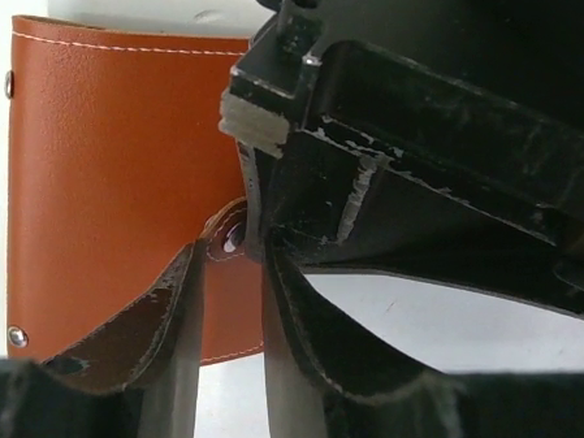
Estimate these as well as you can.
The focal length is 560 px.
What's the distance from my viewpoint to point x=65, y=69 (cm)? 12.5
am i right that point x=145, y=4 is further from camera than point x=333, y=278 No
How far from the camera would you say point x=455, y=0 is (cm)? 6.9
Between point x=168, y=391 and point x=65, y=69, how far is it (cm)? 8.6
